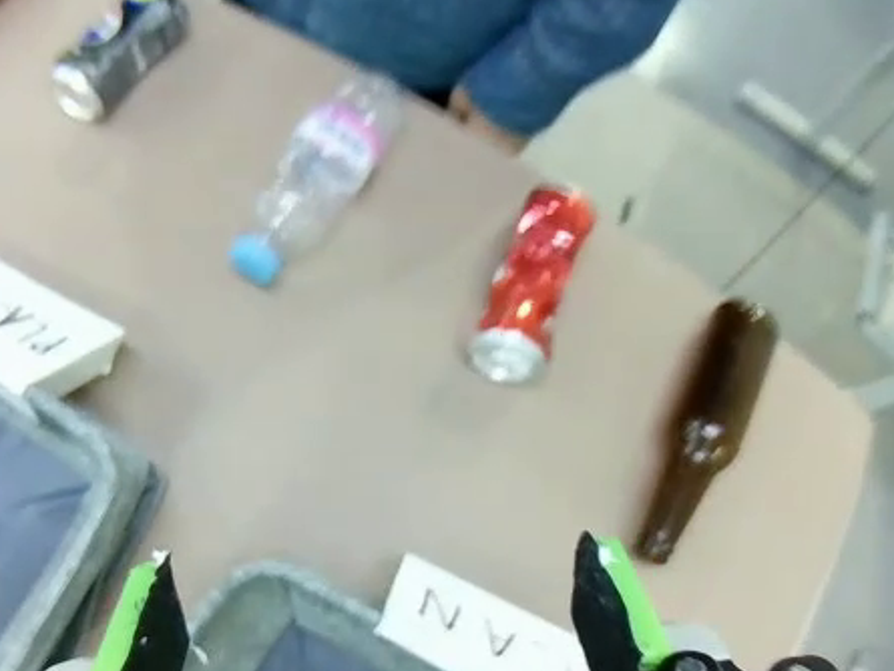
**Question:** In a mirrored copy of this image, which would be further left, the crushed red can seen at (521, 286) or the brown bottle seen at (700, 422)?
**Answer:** the brown bottle

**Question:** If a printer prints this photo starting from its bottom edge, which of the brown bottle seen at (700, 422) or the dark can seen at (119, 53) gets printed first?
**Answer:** the brown bottle

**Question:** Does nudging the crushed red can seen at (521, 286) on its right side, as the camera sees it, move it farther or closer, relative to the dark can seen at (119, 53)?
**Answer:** closer

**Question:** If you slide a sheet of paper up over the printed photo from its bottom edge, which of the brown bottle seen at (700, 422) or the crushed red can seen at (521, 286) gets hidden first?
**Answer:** the brown bottle

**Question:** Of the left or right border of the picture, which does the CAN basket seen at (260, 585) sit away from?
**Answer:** right

